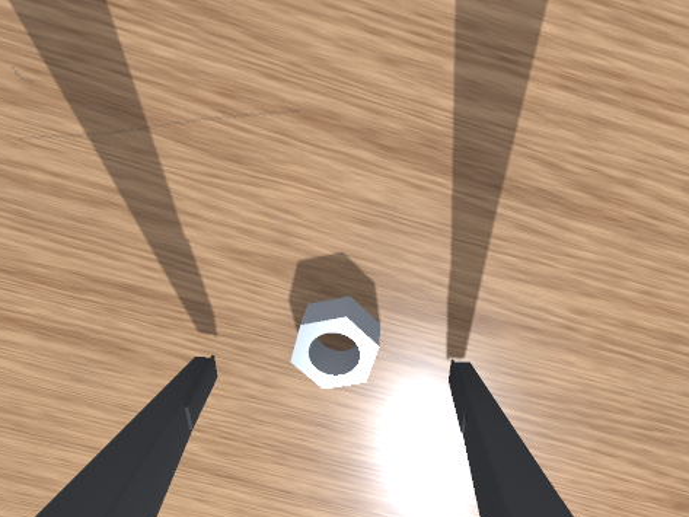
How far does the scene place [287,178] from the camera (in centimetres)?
13.2

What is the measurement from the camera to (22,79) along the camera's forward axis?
130 millimetres

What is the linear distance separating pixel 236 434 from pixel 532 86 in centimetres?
16.2

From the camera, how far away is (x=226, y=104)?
4.96 inches

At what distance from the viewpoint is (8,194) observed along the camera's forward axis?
145mm

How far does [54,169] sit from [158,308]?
0.052 m

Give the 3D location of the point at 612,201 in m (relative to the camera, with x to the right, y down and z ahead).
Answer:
(0.080, -0.017, 0.124)

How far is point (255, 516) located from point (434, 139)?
17.8cm

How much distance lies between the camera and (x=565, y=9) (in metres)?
0.107

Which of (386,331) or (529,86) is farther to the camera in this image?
(386,331)

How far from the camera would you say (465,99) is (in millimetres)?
118

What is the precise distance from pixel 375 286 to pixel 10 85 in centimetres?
11.9

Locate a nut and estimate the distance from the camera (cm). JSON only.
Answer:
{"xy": [332, 360], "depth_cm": 15.0}

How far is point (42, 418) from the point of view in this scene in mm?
183

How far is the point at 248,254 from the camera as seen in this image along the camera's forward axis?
144mm

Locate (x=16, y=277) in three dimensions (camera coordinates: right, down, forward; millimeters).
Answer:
(-110, 7, 157)
